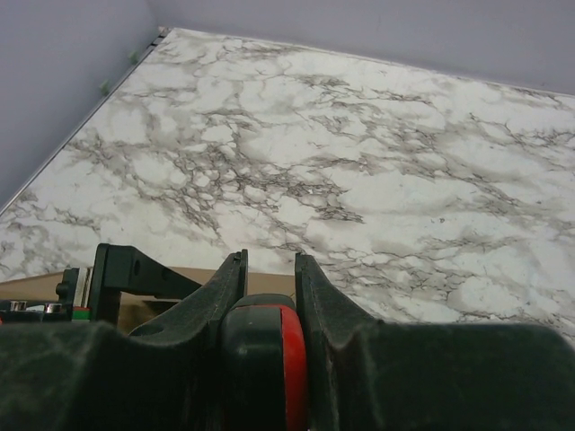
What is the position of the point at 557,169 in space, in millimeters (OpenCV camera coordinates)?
(375, -69, 488)

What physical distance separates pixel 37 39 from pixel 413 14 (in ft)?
2.09

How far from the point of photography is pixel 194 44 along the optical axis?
74.2 centimetres

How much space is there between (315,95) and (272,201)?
227mm

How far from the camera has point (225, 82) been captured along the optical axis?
2.193 feet

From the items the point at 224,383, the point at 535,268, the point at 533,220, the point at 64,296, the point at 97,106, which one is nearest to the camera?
the point at 224,383

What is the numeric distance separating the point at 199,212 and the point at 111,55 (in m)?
0.46

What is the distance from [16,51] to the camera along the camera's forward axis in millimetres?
576

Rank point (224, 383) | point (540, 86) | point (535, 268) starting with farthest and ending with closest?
point (540, 86) > point (535, 268) > point (224, 383)

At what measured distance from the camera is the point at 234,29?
0.74 meters

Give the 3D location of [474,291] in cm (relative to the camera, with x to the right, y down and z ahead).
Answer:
(22.2, 8.8, 42.0)

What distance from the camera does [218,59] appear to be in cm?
70.5

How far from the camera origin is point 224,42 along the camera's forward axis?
73.3cm

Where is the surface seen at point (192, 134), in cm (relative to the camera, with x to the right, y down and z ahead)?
(-16.9, -14.6, 61.0)

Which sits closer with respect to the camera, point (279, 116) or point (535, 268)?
point (535, 268)

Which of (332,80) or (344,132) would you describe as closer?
(344,132)

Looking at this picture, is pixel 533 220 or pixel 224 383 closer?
pixel 224 383

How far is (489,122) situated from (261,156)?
359mm

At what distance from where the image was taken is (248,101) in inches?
24.86

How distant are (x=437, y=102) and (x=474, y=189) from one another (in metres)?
0.17

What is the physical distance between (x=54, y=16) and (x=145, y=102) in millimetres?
200

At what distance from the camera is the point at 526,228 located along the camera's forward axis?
1.477 feet

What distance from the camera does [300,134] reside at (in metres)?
0.58
